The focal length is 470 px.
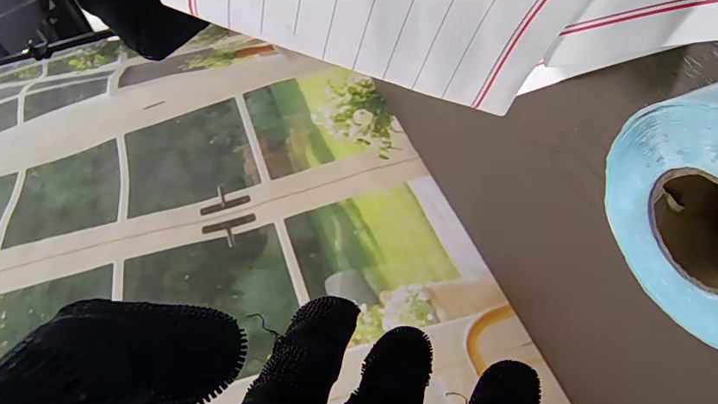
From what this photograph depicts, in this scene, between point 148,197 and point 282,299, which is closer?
point 282,299

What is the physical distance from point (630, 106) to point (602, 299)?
0.15 m

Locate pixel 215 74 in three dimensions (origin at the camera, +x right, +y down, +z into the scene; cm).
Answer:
(-26.8, -23.6, 87.0)

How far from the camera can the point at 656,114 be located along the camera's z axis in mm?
163

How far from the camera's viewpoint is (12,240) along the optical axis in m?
0.62

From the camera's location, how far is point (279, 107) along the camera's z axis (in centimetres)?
78.2

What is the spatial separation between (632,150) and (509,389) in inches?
4.00

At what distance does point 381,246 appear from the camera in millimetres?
566

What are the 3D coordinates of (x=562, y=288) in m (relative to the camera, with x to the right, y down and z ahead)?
(0.164, 0.071, 0.397)

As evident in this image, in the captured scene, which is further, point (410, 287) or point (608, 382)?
point (410, 287)

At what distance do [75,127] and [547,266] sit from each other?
30.95 inches

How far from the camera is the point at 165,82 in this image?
2.844 feet

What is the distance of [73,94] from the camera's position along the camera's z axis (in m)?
0.87

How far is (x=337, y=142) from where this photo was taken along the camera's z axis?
70.7 cm

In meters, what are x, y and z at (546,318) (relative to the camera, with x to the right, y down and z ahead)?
(0.169, 0.106, 0.442)

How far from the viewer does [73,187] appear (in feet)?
2.24

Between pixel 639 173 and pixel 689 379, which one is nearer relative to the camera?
pixel 639 173

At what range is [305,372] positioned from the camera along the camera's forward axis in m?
0.11

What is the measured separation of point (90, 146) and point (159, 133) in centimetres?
12.0

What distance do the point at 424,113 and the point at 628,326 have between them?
346 mm

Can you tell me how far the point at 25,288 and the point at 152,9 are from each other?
498mm

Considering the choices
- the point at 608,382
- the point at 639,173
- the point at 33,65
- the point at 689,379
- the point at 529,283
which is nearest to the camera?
the point at 639,173

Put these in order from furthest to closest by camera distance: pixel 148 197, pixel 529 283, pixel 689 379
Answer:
pixel 148 197, pixel 529 283, pixel 689 379
